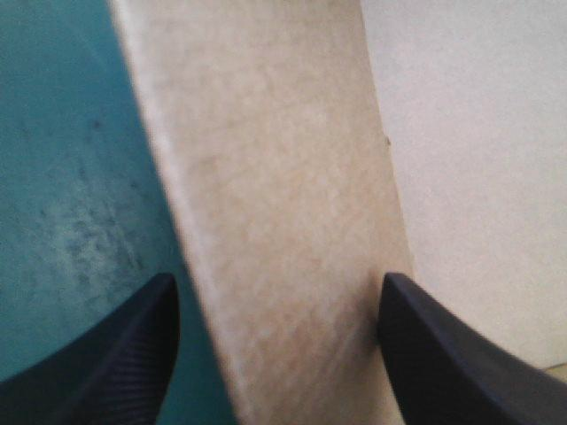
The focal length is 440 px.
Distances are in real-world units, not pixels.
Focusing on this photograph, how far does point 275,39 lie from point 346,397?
8.7 centimetres

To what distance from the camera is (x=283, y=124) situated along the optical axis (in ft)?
0.320

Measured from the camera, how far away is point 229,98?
8.1 centimetres

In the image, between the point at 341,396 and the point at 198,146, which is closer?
the point at 198,146

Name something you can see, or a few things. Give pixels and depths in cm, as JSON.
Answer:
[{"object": "brown wall", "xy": [275, 177], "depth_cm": 9.2}]

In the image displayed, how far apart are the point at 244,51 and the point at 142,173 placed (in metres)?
0.107

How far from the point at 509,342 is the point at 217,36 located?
18.2 centimetres

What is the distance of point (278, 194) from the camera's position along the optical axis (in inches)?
3.63

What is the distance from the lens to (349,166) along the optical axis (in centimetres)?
13.1

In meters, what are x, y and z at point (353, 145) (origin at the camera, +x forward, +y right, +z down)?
(0.137, 0.023, -0.014)

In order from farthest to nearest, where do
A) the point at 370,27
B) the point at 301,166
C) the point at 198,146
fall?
1. the point at 370,27
2. the point at 301,166
3. the point at 198,146

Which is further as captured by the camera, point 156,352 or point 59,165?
point 59,165

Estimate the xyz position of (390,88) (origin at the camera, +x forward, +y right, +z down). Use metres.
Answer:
(0.171, 0.043, -0.040)

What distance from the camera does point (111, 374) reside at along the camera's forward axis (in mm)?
74

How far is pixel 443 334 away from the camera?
3.38 inches

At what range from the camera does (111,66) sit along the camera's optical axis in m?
0.171

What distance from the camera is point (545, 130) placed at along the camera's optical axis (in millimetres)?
175

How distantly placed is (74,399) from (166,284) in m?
0.044
